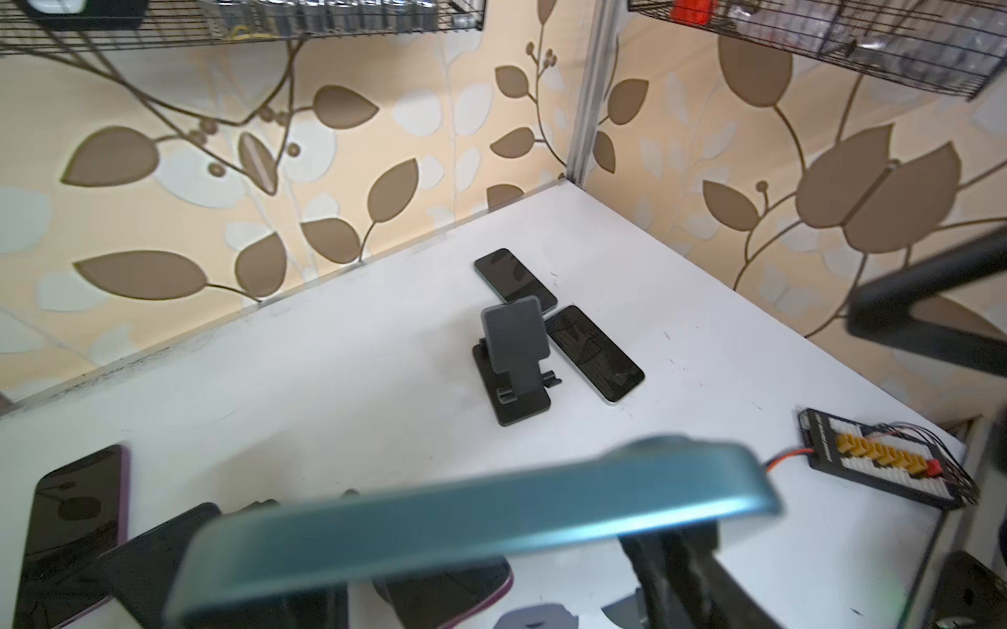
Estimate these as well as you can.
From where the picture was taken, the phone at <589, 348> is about 485 millimetres away.
